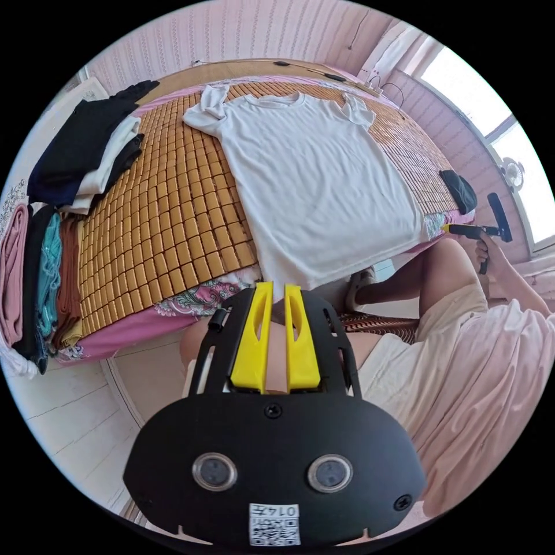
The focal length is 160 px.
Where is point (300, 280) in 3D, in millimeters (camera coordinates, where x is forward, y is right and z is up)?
(307, 36, 3)

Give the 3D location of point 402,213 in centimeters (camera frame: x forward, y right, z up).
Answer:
(35.5, 33.6, 19.1)

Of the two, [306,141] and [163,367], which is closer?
[306,141]

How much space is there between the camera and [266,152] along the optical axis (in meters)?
0.321

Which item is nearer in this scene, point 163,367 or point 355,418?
point 355,418

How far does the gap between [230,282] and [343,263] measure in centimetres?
23.1

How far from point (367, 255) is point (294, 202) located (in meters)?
0.202

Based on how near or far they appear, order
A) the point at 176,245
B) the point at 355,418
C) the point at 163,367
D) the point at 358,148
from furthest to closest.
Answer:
the point at 163,367 > the point at 358,148 > the point at 176,245 > the point at 355,418

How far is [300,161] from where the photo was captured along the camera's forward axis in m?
0.329

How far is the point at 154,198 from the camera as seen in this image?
271 mm

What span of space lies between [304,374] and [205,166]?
0.428 metres

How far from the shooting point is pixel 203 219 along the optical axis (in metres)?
0.282

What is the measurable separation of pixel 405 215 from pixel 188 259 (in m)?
0.546

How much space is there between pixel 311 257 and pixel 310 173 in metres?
0.207

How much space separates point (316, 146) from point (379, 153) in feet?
0.818

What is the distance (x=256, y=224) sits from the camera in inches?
11.28

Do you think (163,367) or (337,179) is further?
(163,367)

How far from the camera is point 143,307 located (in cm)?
24.6

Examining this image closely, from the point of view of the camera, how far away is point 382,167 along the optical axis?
0.371 m

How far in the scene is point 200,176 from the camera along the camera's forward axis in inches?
11.50

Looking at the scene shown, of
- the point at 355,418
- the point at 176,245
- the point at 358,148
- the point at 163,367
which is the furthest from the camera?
the point at 163,367

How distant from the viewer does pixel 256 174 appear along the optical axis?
30.7 centimetres

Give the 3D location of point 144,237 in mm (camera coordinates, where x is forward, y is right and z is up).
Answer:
(259, -284, 92)
